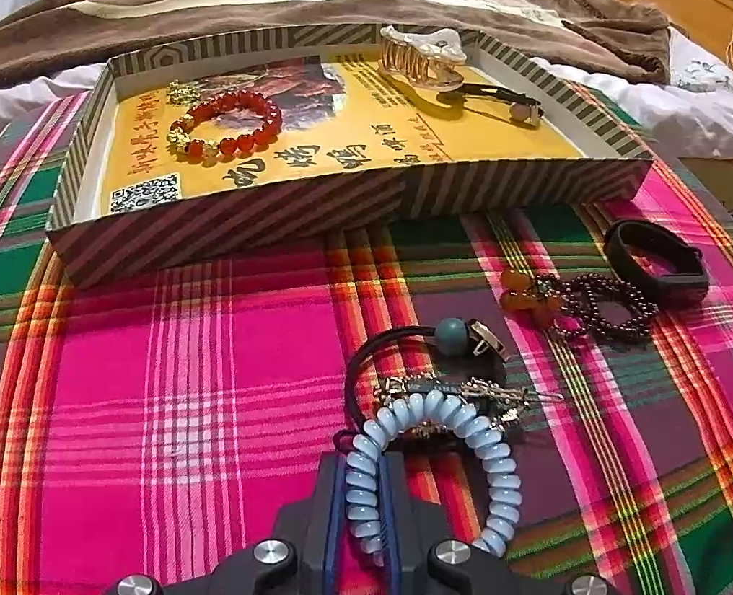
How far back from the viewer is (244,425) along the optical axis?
0.134 metres

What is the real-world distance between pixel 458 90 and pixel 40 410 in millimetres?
316

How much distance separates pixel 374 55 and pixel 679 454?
36.8cm

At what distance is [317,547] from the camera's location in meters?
0.077

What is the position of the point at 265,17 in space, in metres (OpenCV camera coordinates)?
(-0.155, -0.446, 0.586)

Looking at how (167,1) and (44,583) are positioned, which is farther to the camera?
(167,1)

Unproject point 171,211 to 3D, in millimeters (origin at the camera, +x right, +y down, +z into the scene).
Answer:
(-72, -33, 152)

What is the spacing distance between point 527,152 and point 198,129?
207mm

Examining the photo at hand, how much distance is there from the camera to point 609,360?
16.6 centimetres

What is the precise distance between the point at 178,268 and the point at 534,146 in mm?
234

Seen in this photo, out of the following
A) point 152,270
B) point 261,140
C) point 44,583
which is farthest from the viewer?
point 261,140

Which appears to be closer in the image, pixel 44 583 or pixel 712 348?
pixel 44 583

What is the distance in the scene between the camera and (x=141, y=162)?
0.223 meters

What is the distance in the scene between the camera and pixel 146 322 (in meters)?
0.156

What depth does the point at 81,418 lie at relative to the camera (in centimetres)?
12.7

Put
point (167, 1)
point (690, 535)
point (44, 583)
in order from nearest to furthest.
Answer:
1. point (44, 583)
2. point (690, 535)
3. point (167, 1)

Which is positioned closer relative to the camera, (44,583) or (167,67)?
(44,583)

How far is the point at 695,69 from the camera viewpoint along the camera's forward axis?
2.687 ft

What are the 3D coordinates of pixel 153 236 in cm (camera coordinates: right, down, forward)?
(-8.2, -2.5, 15.8)

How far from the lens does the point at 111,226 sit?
145 mm

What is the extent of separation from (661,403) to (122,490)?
0.678ft

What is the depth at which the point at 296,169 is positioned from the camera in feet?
0.723

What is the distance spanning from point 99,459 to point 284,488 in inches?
2.50
